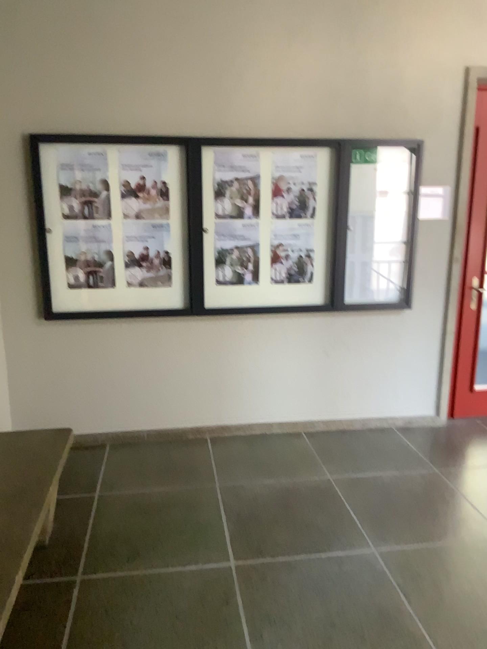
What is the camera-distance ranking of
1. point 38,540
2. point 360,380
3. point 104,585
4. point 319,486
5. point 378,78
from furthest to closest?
point 360,380 → point 378,78 → point 319,486 → point 38,540 → point 104,585

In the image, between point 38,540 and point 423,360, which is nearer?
point 38,540

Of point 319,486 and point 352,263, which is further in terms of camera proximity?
point 352,263

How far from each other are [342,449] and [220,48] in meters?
2.65

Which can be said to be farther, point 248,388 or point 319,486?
point 248,388

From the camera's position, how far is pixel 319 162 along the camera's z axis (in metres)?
3.48

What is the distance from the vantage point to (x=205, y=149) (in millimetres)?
3373

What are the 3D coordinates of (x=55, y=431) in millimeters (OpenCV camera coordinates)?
(-927, 564, 2670)

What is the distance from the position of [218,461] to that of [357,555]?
45.0 inches

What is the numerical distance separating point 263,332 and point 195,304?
51cm

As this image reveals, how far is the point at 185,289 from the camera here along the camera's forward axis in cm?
354

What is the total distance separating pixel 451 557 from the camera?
2.47m

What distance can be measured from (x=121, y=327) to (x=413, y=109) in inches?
93.8

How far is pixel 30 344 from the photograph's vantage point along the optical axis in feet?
11.4

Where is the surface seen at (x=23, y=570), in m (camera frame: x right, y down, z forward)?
(-0.87, 1.00, 2.13)

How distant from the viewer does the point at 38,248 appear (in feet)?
11.0

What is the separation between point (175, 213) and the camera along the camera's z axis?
3.42m

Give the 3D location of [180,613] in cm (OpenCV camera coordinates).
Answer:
(-25, 118, 214)

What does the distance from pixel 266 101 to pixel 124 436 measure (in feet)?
7.79

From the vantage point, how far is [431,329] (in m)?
3.85

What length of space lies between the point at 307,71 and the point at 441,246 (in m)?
1.48

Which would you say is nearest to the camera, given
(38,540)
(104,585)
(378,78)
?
(104,585)

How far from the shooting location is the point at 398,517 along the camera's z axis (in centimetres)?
279
